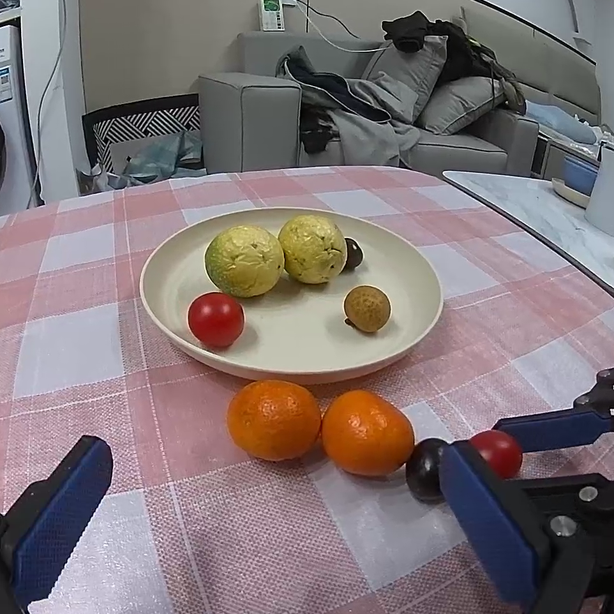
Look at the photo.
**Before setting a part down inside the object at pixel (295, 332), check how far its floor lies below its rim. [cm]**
2.4

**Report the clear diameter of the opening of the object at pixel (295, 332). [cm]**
18.9

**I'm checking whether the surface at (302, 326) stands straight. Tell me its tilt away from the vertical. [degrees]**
89

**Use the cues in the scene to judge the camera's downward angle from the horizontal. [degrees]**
36

